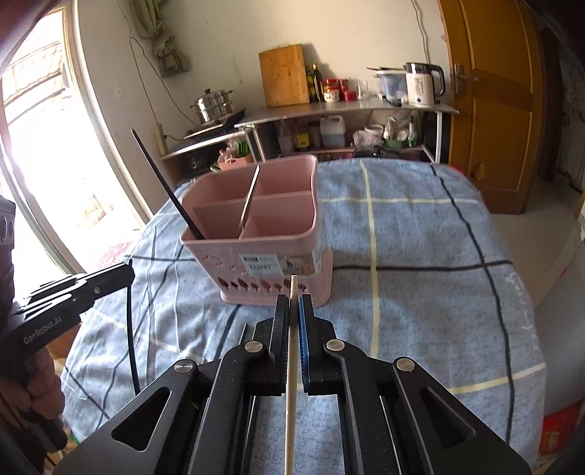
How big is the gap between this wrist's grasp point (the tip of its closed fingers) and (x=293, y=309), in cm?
0.9

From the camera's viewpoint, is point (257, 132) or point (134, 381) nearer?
point (134, 381)

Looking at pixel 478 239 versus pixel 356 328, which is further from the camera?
pixel 478 239

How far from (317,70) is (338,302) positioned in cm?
147.2

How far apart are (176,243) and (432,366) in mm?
461

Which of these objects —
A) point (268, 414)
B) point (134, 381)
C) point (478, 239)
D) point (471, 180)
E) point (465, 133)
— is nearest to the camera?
point (268, 414)

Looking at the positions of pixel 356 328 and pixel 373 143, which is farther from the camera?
pixel 373 143

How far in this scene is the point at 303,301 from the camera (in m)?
0.112

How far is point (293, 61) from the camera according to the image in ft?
3.556

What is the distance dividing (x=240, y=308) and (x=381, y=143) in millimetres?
1371

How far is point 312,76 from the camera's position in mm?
1153

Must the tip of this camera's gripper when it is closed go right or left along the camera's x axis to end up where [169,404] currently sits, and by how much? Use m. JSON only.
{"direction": "left", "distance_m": 0.038}

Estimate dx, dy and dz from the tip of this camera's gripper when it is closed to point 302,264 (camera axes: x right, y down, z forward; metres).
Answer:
(0.010, -0.018, 0.082)

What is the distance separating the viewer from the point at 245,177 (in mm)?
256

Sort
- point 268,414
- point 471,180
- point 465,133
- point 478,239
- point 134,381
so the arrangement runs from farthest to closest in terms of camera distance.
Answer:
1. point 471,180
2. point 465,133
3. point 478,239
4. point 134,381
5. point 268,414

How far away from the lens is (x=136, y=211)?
4.196ft

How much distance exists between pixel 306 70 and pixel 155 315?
1.537 m

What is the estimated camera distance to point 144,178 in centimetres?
122.3

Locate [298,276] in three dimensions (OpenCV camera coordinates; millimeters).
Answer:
(8, 31, 225)

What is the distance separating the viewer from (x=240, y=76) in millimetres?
1255

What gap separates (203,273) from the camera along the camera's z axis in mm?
333

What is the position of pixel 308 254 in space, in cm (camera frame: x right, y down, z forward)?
(1.6, 0.8, 20.1)

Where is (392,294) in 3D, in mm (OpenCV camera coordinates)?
(116, 56, 236)

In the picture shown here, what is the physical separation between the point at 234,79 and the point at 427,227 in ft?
5.408

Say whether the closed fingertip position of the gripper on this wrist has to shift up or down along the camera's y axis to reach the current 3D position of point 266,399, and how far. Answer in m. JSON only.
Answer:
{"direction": "down", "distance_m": 0.117}

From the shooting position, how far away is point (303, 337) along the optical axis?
87mm

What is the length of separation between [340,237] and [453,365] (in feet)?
0.758
